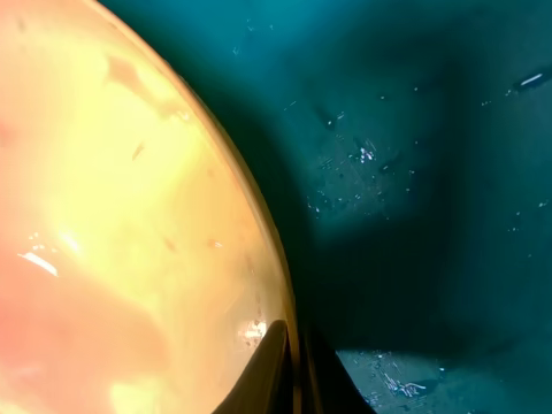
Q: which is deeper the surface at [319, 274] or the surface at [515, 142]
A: the surface at [319, 274]
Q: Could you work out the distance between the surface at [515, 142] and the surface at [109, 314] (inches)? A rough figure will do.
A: 5 in
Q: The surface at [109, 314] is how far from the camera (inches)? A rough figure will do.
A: 5 in
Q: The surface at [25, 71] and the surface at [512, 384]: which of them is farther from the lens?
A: the surface at [25, 71]
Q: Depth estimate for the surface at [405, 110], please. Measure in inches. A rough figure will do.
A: 3 in
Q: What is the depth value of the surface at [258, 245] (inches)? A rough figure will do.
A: 4 in
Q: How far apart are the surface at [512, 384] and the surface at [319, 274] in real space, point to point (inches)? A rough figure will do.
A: 2 in
